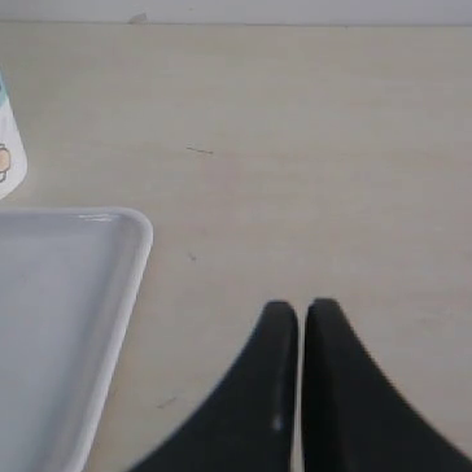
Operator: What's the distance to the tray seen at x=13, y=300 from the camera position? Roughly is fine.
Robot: It's roughly 14 in from the lens.
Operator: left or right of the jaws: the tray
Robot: The answer is left.
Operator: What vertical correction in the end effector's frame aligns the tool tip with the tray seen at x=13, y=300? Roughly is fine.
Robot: It's 5 in down.
